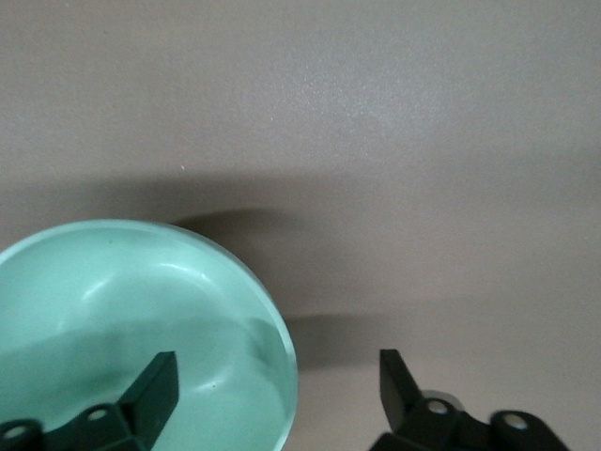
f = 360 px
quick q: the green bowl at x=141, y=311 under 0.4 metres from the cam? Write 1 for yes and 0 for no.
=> 1
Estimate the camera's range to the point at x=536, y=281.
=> 0.19 metres
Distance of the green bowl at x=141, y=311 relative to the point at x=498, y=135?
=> 0.20 metres
